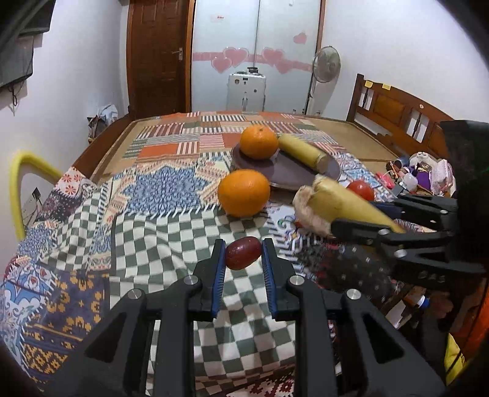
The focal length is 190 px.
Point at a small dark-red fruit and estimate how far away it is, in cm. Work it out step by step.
Pixel: (242, 252)
Edge pixels: (236, 240), (249, 265)
Span in pixels = √((249 − 236)² + (265 − 240)²) = 28 px
Real span ≈ 1.8 cm
Depth = focal length × real span ÷ span in pixels = 190 × 1.8 ÷ 28 = 12.2 cm
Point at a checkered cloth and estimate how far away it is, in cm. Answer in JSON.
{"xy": [171, 241], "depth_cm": 19.6}
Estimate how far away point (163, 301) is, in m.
0.062
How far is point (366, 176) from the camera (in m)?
0.341
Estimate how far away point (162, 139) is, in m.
0.841
